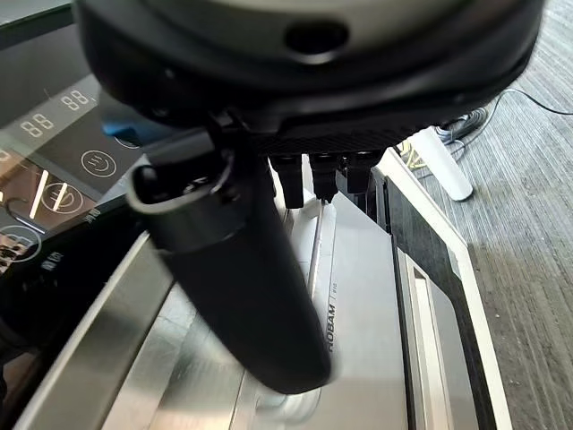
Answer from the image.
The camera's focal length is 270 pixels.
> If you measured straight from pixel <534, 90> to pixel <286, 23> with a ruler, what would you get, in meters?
1.149
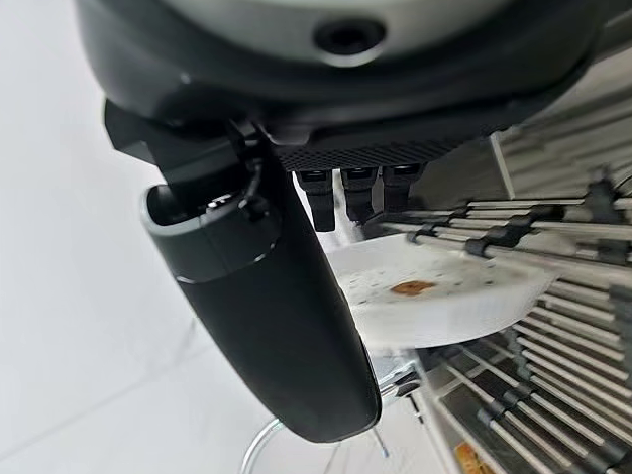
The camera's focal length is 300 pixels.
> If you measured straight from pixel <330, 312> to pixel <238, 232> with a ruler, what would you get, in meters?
0.032
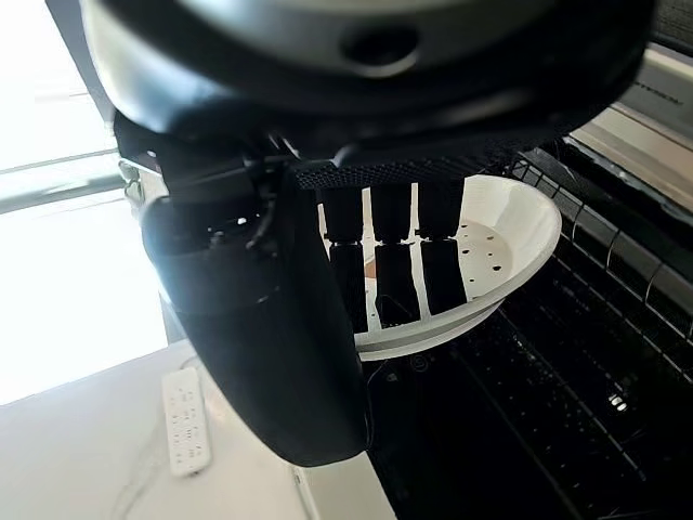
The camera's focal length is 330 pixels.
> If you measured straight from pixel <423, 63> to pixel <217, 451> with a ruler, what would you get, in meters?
0.791
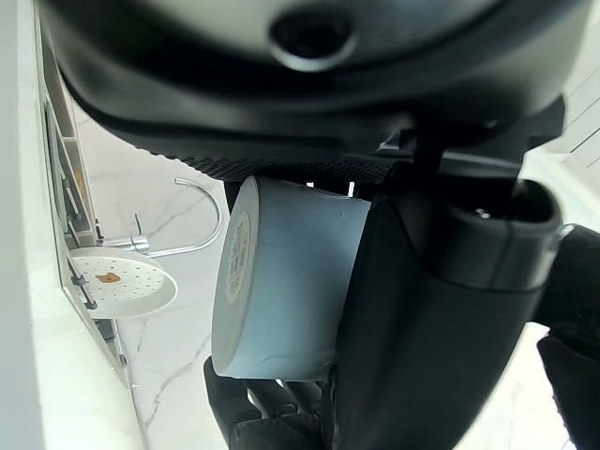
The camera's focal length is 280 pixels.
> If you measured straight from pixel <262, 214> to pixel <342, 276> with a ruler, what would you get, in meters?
0.030
